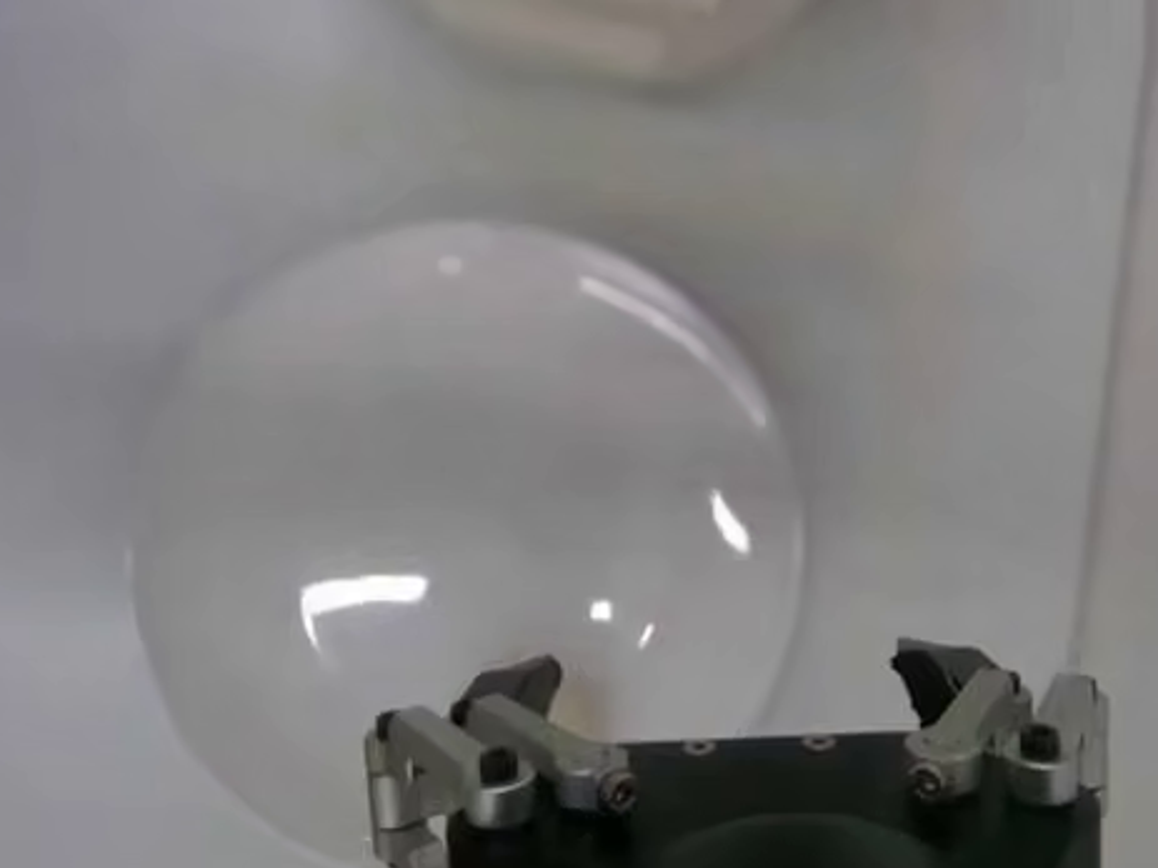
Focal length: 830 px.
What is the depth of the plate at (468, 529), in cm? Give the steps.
Real size ≈ 31.0 cm
Opposite edges: (138, 609), (777, 417)
Apparent size = √((777 − 138)² + (609 − 417)²) = 667 px
Depth = focal length × real size / apparent size = 830 × 31.0 / 667 = 38.6 cm
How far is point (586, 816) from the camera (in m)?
0.142
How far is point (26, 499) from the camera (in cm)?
35.2
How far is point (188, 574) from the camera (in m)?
0.363
